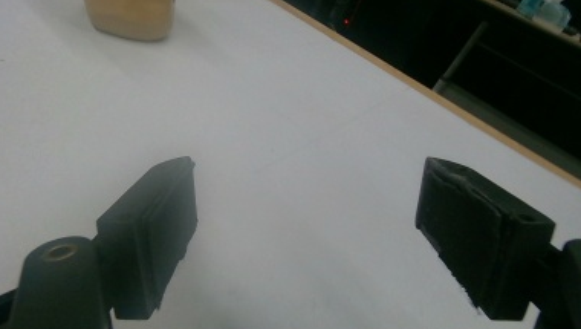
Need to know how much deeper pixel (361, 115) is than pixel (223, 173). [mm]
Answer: approximately 117mm
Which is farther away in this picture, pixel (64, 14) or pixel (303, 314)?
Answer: pixel (64, 14)
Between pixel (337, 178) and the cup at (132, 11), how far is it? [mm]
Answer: approximately 200mm
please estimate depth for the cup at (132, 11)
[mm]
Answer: approximately 251mm
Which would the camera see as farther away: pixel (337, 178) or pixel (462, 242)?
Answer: pixel (337, 178)
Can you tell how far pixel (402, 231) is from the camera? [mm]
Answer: approximately 208mm
